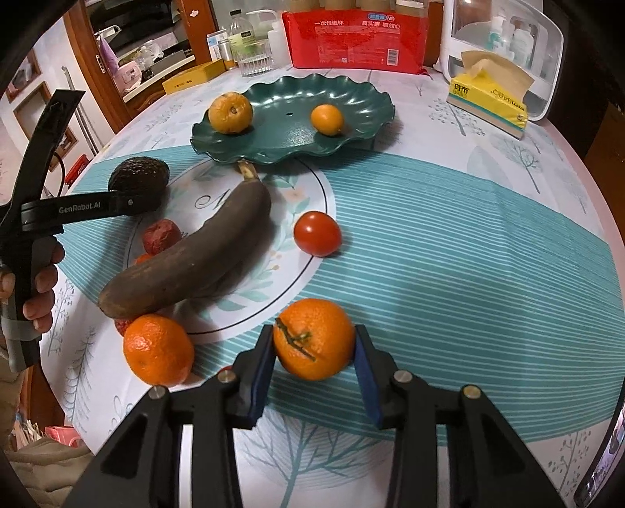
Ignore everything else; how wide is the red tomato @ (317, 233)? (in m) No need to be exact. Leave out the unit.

0.03

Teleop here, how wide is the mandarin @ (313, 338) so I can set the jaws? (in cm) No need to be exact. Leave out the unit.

4

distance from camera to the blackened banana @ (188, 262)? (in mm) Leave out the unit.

122

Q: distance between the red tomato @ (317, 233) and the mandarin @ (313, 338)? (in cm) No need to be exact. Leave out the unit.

6

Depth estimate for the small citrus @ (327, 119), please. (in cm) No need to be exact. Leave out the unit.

20

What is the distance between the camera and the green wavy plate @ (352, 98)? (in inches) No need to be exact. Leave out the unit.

10

